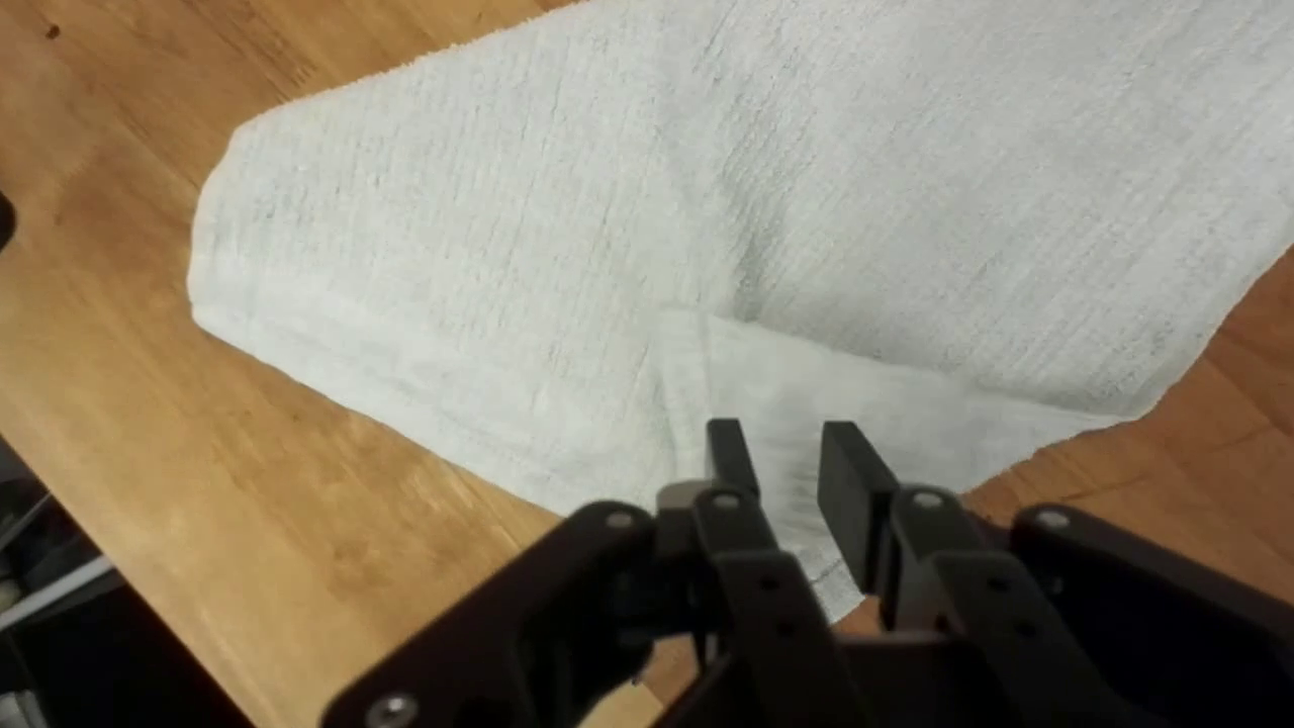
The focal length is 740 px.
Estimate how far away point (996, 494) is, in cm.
26.3
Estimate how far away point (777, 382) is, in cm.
26.5
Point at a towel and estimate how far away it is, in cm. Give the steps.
Position in the image: (485, 222)
Edges: (192, 309), (1230, 309)
Apparent span = 1230 - 192 = 1038 px
Physical span ≈ 38.1 cm
Distance = focal length × physical span / apparent span = 740 × 38.1 / 1038 = 27.2 cm
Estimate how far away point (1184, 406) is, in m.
0.25
